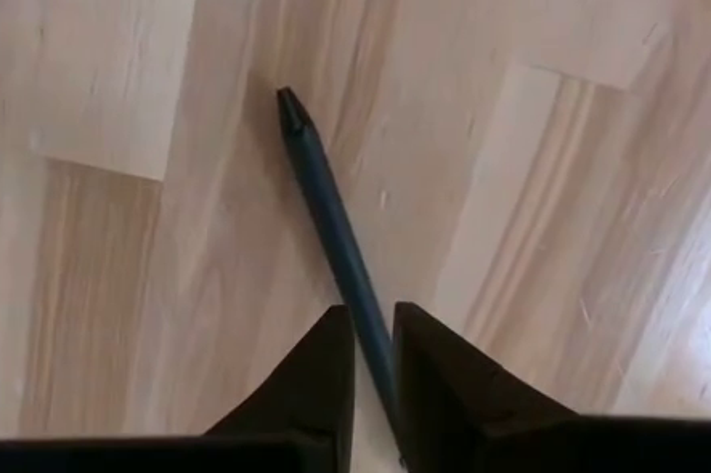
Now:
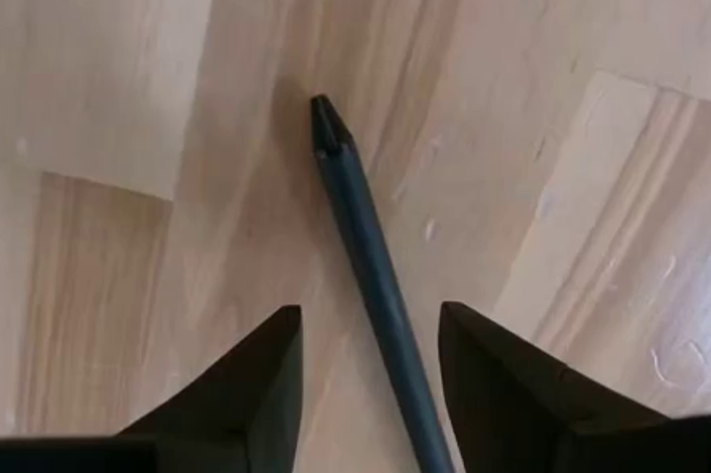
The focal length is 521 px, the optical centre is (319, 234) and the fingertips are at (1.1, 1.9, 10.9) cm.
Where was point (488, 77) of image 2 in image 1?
[423, 68]
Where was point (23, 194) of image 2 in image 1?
[34, 181]
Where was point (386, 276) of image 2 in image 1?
[350, 247]
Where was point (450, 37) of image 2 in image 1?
[390, 35]
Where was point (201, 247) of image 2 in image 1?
[188, 222]
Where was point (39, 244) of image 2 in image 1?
[46, 224]
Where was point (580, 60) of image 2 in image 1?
[498, 49]
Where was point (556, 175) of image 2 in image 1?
[486, 149]
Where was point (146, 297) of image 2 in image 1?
[141, 268]
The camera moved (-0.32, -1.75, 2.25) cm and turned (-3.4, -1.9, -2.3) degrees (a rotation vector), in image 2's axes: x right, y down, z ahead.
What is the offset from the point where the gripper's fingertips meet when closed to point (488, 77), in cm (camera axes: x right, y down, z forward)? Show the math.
Match in image 1: (423, 68)
Lens distortion: small
With the camera's turn undone = (423, 68) rotated by (3.4, 1.9, 2.3) degrees = (451, 37)
Shift in y = 37 - 77 = -40 px
Pixels from centre = 37 - 234 = -197 px
Depth = (focal length · move down - pixels from centre · move ahead) / shift = (521 · (-1.75) - (-197) · 2.25) / (-40) = (-911.75 - (-443.25)) / (-40) = -468.5 / (-40) = 11.7 cm
Right of the camera = (x - centre x) · depth / focal length = (488 - 319) · 11.7 / 521 = 3.8 cm
Down from the camera = (y - centre y) · depth / focal length = (77 - 234) · 11.7 / 521 = -3.5 cm
From the fingertips = (right, down, depth) - fingertips = (3.8, -3.5, 11.7) - (1.1, 1.9, 10.9) = (2.7, -5.4, 0.8) cm
If I closed now, would that point be between the fingertips? no
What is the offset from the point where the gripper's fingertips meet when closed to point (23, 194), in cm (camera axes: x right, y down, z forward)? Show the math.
Match in image 1: (34, 181)
Lens distortion: small
With the camera's turn undone = (34, 181) rotated by (3.4, 1.9, 2.3) degrees = (57, 140)
Shift in y = 140 - 194 = -54 px
Pixels from centre = 140 - 234 = -94 px
Depth = (focal length · move down - pixels from centre · move ahead) / shift = (521 · (-1.75) - (-94) · 2.25) / (-54) = (-911.75 - (-211.5)) / (-54) = -700.25 / (-54) = 13.0 cm
Right of the camera = (x - centre x) · depth / focal length = (23 - 319) · 13.0 / 521 = -7.4 cm
Down from the camera = (y - centre y) · depth / focal length = (194 - 234) · 13.0 / 521 = -1.0 cm
From the fingertips = (right, down, depth) - fingertips = (-7.4, -1.0, 13.0) - (1.1, 1.9, 10.9) = (-8.5, -2.9, 2.1) cm
If I closed now, would that point be between the fingertips? no
